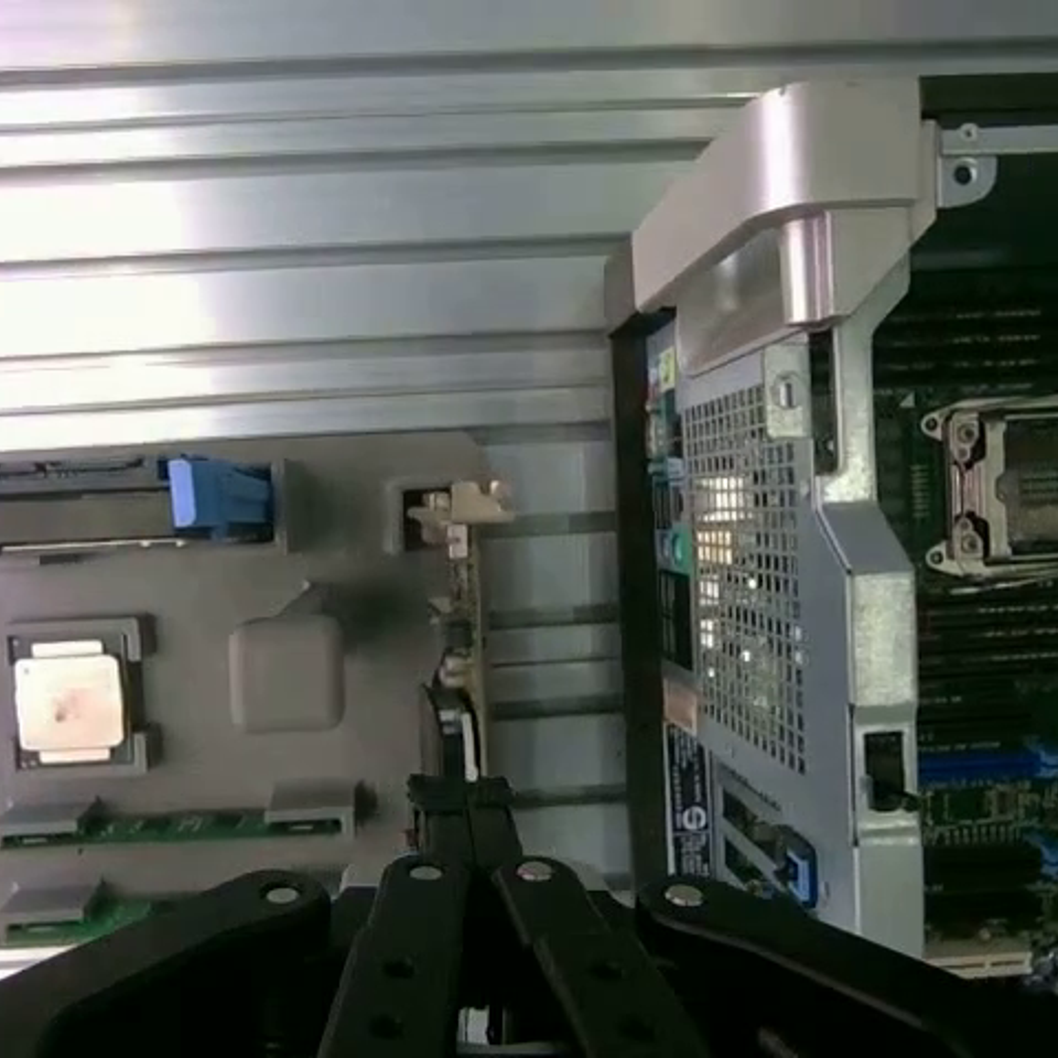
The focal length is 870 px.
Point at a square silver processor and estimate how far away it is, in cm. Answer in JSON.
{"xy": [67, 695], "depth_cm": 35.0}
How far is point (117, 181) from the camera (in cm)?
36.7
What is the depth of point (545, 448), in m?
0.376
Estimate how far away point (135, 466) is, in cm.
21.7
